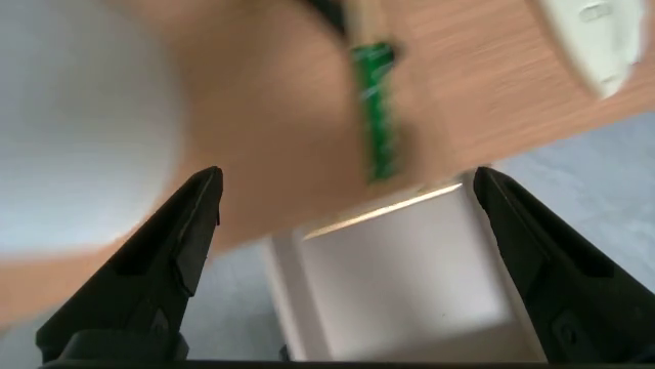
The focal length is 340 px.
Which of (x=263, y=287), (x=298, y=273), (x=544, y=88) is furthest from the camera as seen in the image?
(x=263, y=287)

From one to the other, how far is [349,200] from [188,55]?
0.436 feet

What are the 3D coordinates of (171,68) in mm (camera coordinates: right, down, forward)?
(-95, -72, 207)

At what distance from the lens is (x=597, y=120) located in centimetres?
16.4

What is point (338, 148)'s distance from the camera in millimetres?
186

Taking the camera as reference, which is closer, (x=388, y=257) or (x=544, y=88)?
(x=544, y=88)

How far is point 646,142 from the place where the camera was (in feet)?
2.67

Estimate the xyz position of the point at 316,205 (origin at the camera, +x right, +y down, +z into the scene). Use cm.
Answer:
(-0.4, 1.2, 18.7)

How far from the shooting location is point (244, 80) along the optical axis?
7.77 inches

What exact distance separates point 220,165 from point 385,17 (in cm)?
12.6

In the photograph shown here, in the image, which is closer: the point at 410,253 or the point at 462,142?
the point at 462,142

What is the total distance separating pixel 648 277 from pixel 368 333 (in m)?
0.75

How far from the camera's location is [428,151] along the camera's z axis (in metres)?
0.18

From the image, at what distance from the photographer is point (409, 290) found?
22.57 inches

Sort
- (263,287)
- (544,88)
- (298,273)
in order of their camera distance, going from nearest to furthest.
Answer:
(544,88) → (298,273) → (263,287)

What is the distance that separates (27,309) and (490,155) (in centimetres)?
29.8

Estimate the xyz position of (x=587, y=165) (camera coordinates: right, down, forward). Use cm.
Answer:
(66.9, -4.6, 83.6)

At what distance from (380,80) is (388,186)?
0.06 meters

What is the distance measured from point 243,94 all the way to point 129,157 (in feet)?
0.23

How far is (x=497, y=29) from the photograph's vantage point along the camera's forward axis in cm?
17.2

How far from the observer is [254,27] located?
0.20 metres

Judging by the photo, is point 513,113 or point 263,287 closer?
point 513,113

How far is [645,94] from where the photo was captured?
0.16 meters
